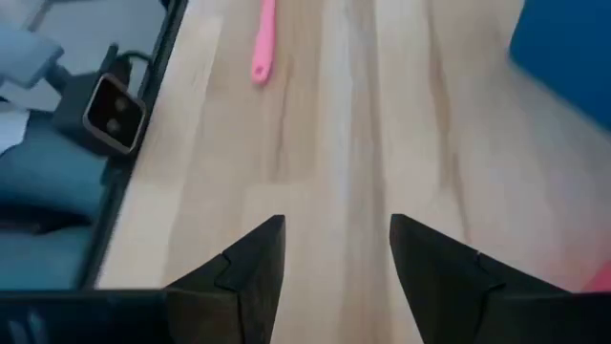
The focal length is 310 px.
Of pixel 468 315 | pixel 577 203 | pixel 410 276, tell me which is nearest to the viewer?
pixel 468 315

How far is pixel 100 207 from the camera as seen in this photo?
226 millimetres

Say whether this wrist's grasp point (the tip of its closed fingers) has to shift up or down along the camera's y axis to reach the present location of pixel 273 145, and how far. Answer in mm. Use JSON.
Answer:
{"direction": "up", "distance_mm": 39}

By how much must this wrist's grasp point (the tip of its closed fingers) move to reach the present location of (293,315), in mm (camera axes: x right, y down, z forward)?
(-18, 64, 70)

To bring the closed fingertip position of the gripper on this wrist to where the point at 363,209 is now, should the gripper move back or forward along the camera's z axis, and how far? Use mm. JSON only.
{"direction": "forward", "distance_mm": 90}

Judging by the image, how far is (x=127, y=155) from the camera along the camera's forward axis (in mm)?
226

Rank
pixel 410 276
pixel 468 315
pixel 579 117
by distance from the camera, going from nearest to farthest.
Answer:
1. pixel 468 315
2. pixel 410 276
3. pixel 579 117

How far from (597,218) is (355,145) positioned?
14.7 cm

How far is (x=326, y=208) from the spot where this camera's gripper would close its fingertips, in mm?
94

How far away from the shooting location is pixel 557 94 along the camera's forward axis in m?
0.210

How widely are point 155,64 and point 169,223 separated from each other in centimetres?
15.5

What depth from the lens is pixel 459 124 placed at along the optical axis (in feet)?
0.696

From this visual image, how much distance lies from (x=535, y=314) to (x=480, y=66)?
0.229m

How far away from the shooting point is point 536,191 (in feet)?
0.615

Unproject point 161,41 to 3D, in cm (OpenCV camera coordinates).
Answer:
(-13.9, -12.6, 29.2)

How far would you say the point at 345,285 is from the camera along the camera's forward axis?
7.17 inches

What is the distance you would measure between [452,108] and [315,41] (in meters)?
0.125

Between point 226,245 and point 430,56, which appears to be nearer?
point 226,245

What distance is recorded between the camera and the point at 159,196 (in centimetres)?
22.3

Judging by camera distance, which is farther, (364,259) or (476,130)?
(476,130)

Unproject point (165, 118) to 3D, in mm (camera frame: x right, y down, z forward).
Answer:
(-116, -45, 252)

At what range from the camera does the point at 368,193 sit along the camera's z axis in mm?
203

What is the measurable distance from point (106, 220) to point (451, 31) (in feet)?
0.987

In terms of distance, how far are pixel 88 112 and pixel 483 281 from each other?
0.229 metres

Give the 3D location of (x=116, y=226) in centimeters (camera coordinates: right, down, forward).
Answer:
(-13.6, 3.8, 21.9)

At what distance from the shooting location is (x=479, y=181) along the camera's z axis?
0.195 meters

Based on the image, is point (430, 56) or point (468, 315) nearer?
point (468, 315)
